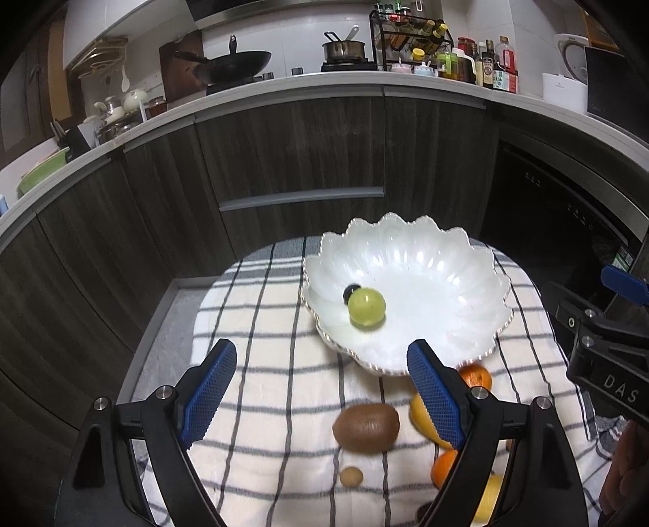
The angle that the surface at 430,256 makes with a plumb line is 45 deg.
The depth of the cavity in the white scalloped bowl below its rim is 6 cm.
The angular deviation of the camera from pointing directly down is 51 deg.
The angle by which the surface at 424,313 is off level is 1 deg.
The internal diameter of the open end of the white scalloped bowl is 27 cm.
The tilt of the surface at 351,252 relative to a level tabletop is 50 deg.
